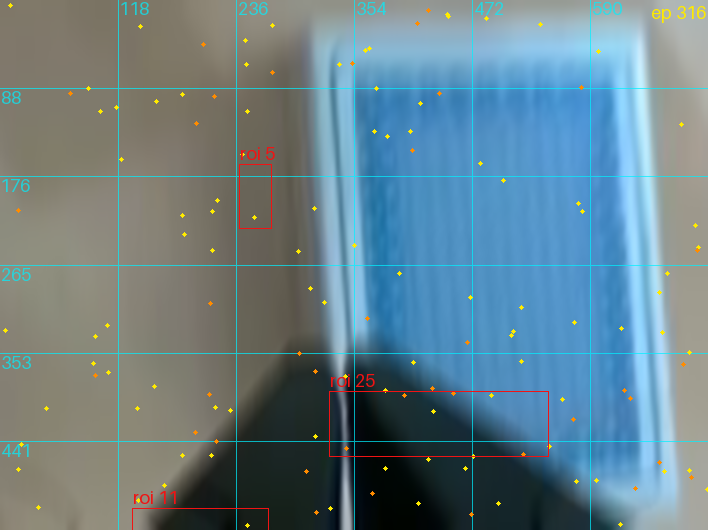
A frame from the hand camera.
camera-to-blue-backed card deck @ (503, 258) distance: 19.9 cm
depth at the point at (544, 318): 20.2 cm
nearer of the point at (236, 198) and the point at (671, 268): The point at (236, 198)
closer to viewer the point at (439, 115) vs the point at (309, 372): The point at (309, 372)
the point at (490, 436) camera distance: 8.6 cm
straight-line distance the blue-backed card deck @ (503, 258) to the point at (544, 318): 1.4 cm
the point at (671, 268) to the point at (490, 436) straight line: 15.7 cm
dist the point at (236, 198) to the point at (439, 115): 4.2 cm
